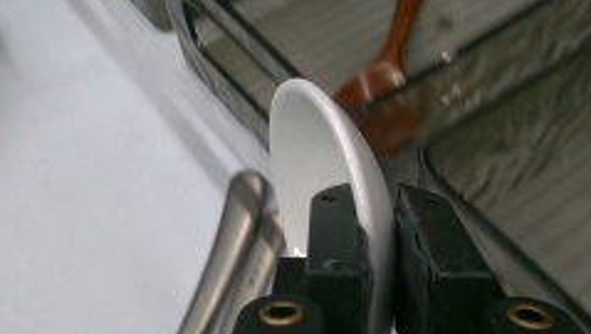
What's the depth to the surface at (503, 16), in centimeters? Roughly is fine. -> Roughly 30 cm from the viewpoint.
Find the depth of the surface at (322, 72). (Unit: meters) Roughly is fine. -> Depth: 0.29 m.
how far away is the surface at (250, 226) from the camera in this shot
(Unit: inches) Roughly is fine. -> 9 in, roughly.
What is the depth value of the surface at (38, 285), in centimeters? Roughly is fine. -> It's 23 cm away.
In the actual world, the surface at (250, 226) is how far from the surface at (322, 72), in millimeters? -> Estimated: 102 mm.
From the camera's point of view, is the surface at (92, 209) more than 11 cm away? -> yes
